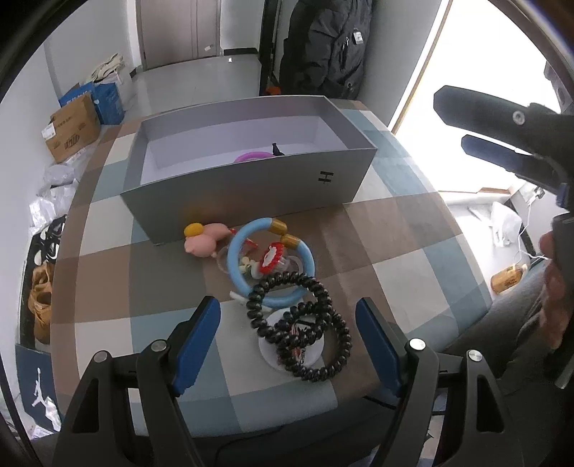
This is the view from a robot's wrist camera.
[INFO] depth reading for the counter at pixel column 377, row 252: 17 cm.
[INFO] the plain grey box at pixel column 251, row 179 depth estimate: 13 cm.
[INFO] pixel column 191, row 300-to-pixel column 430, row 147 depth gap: 33 cm.
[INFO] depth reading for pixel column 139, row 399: 9 cm.
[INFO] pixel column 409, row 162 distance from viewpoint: 24 cm.
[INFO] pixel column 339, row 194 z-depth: 18 cm.
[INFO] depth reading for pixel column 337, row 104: 30 cm.
